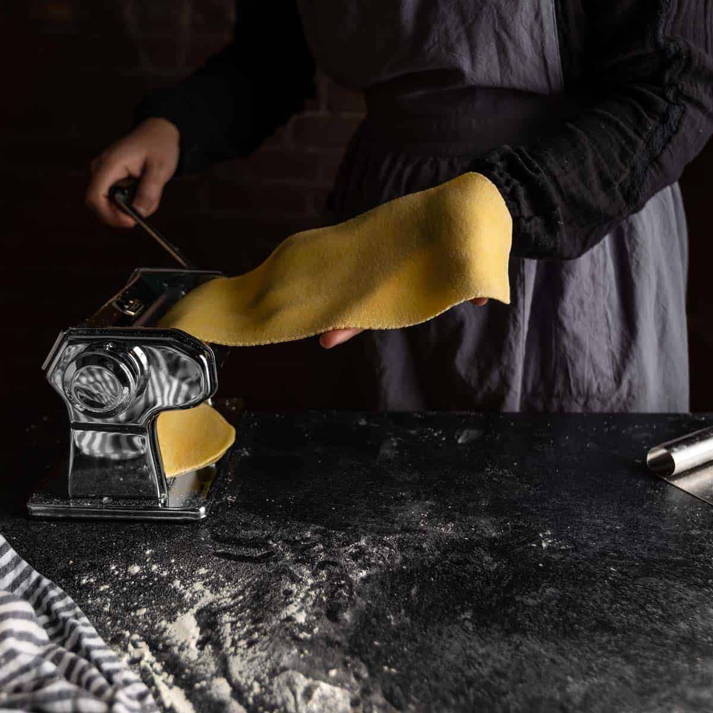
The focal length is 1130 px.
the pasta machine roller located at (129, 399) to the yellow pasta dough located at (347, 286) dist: 20.3 centimeters
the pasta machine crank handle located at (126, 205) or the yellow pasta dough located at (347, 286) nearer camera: the yellow pasta dough
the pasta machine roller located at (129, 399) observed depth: 92.8 centimeters
